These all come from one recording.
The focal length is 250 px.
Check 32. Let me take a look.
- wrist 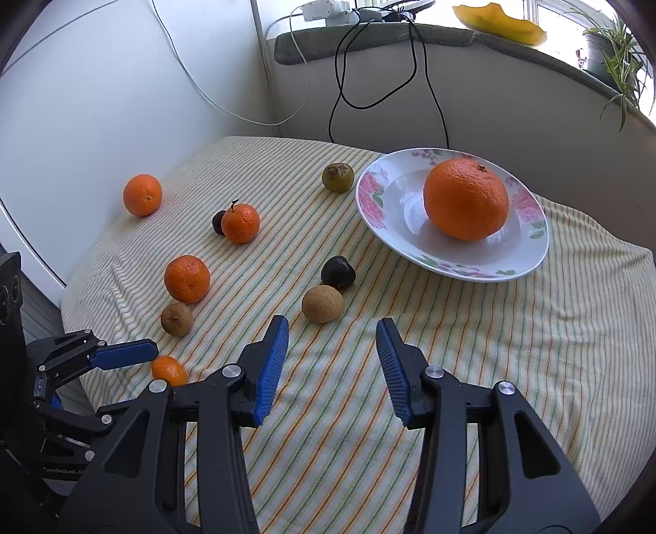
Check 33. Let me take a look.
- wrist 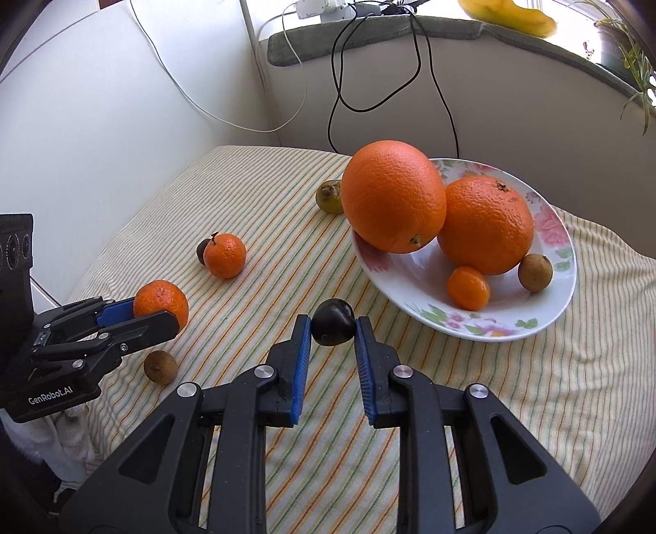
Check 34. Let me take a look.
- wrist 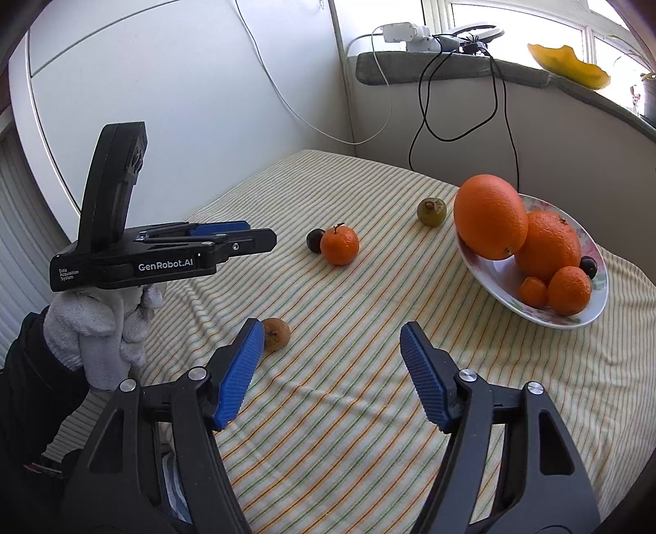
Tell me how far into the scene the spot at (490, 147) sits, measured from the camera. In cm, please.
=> about 38.0 centimeters
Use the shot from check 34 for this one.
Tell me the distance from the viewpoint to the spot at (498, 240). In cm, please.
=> about 15.4 centimeters
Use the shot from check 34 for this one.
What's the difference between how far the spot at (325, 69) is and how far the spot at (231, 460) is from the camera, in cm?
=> about 33.8 centimeters
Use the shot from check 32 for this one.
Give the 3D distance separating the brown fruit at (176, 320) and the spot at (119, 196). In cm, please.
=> about 33.6 centimeters
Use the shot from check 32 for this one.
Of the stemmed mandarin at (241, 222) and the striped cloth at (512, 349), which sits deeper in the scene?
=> the stemmed mandarin
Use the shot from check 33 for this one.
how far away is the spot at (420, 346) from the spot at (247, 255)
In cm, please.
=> about 15.9 centimeters
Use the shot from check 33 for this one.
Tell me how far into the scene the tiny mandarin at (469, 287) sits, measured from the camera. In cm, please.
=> about 13.0 centimeters
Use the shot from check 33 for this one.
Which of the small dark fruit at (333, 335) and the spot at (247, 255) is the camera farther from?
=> the spot at (247, 255)
